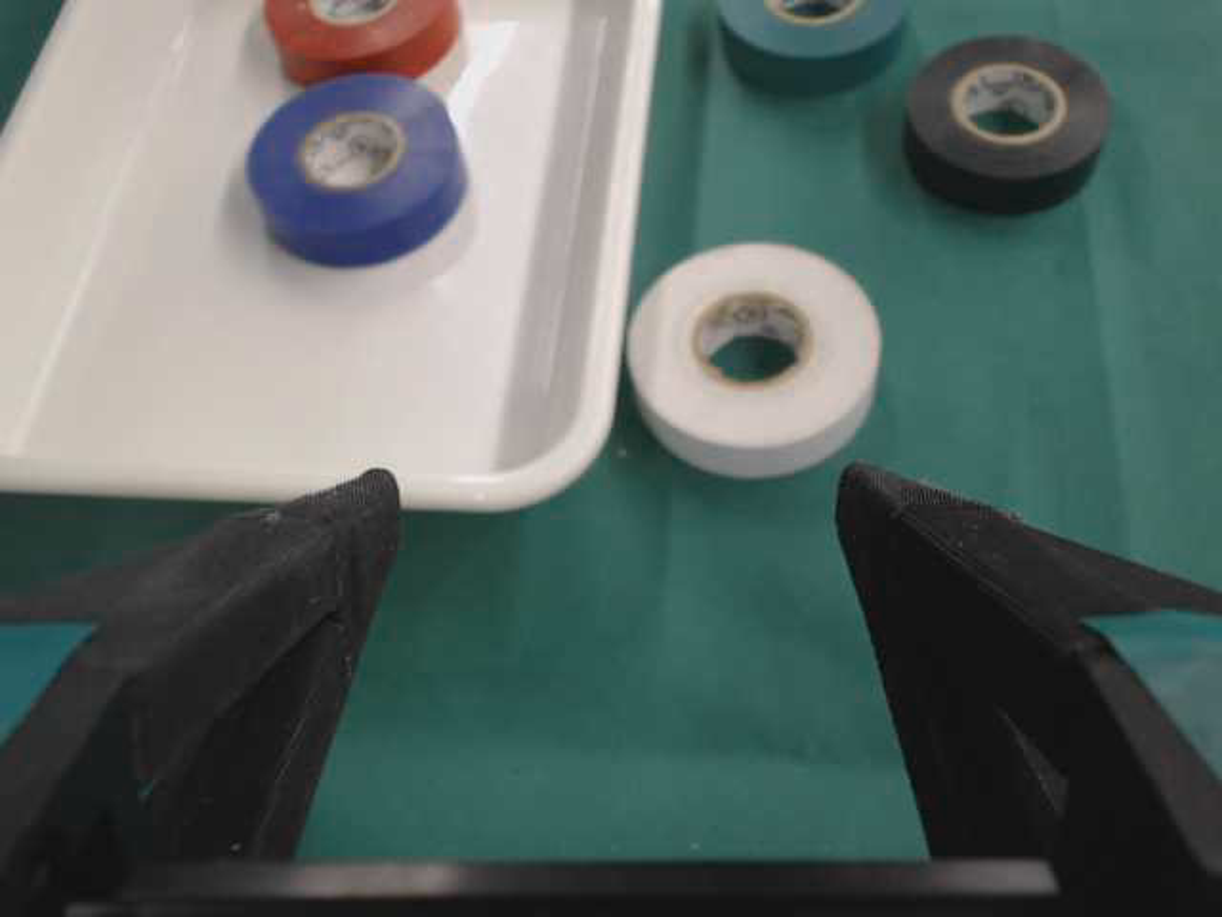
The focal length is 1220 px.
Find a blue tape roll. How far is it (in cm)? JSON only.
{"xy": [354, 170], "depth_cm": 43.6}
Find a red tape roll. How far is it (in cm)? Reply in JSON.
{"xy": [329, 39], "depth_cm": 45.4}
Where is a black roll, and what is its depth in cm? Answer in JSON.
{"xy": [978, 167], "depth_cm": 39.5}
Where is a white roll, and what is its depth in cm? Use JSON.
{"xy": [770, 428], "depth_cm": 35.0}
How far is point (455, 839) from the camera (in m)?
0.32
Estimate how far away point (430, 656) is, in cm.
34.6
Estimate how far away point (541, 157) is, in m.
0.44
